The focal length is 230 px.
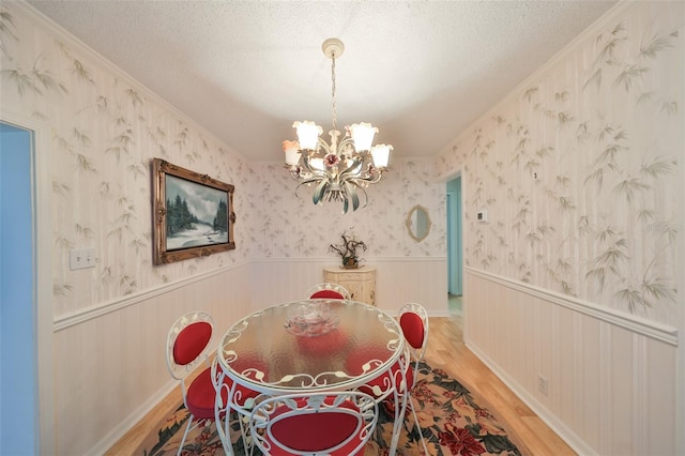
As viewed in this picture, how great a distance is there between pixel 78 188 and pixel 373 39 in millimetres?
1928

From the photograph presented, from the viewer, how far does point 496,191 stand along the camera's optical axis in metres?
2.20

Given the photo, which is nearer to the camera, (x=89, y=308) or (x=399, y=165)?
(x=89, y=308)

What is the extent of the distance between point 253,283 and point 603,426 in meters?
3.79

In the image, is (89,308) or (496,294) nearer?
(89,308)

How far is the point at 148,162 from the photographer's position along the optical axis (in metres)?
1.86

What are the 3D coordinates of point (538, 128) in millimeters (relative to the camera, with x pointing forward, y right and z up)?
(1679, 1421, 716)

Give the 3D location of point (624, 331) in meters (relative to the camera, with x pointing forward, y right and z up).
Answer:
(1.19, 1.44, -0.53)

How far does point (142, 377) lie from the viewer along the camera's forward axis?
1.77 m

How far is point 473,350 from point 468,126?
2.48m

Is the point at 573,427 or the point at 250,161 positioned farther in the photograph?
the point at 250,161

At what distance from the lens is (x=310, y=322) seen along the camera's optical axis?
1.60 m

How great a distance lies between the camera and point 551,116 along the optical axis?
5.16 ft

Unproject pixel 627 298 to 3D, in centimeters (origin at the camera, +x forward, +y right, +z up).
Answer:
(117, 144, -35)

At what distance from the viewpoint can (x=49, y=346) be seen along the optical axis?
3.95ft

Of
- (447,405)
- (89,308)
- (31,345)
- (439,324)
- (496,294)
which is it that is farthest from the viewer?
(439,324)

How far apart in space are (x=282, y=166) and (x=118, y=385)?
298 cm

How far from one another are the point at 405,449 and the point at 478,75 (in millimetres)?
2525

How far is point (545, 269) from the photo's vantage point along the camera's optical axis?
1.65 meters

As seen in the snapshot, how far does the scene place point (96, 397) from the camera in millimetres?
1444

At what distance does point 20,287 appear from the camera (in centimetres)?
115

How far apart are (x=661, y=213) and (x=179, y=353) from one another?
101 inches

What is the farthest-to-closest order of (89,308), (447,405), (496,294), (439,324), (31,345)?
1. (439,324)
2. (496,294)
3. (447,405)
4. (89,308)
5. (31,345)
